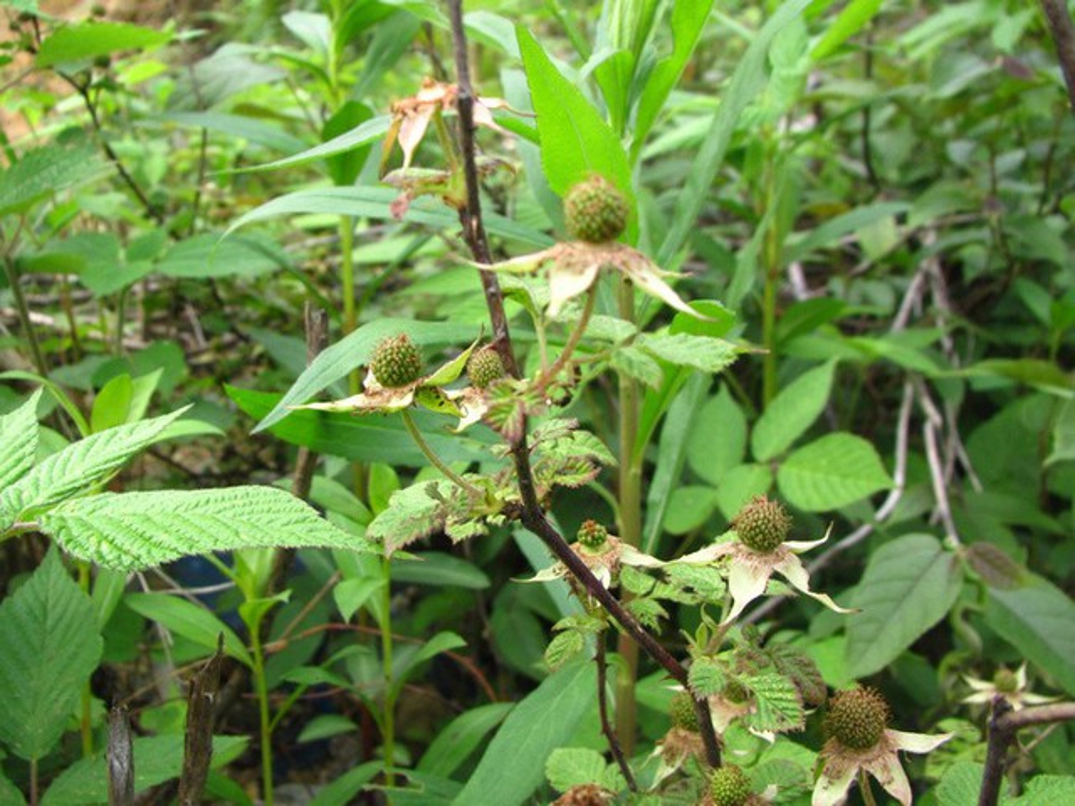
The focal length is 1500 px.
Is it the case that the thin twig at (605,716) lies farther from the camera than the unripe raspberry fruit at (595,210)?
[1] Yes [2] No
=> [1]
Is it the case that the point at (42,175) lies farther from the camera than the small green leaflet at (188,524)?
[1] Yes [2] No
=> [1]
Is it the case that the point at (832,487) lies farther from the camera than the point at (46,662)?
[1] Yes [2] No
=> [1]
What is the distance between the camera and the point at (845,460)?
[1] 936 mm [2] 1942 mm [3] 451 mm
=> [3]
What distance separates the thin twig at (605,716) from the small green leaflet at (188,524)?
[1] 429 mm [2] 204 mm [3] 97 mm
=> [3]
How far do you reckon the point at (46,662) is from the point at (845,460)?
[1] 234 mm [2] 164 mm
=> [1]
